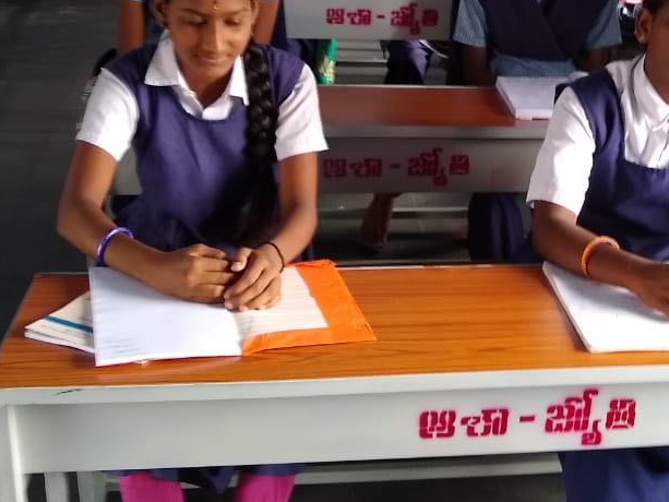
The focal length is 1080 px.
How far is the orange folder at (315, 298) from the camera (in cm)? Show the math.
Opposite edges: (237, 321), (360, 307)
True size ~ 15.8 cm
Size in pixels = sqrt((360 - 237)**2 + (321 - 307)**2) = 124 px
Depth = focal length * true size / size in pixels = 1080 * 15.8 / 124 = 137.6 cm
